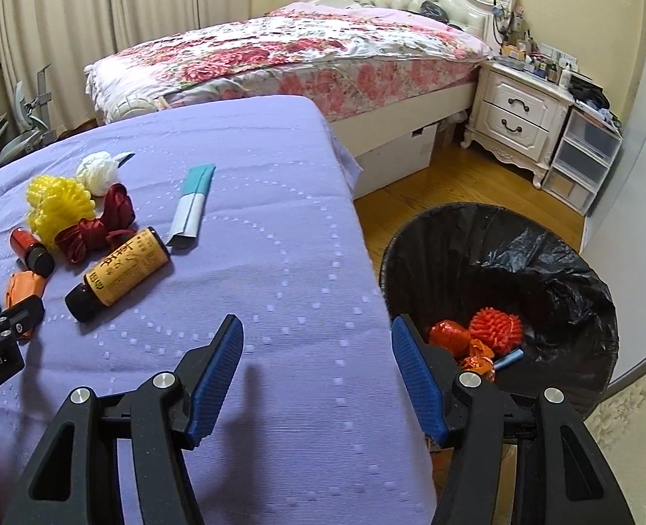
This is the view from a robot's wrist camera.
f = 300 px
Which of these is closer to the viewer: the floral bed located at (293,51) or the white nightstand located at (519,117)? Pretty sure it's the floral bed.
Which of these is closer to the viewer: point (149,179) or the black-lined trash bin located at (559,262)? Pretty sure it's point (149,179).
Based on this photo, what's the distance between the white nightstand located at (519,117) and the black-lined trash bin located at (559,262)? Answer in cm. That's roughly 139.0 cm.
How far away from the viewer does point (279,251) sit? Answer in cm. 17.0 cm, roughly.
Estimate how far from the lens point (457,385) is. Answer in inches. It's 2.9 in away.
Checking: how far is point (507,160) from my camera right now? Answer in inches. 55.0 in from the camera.
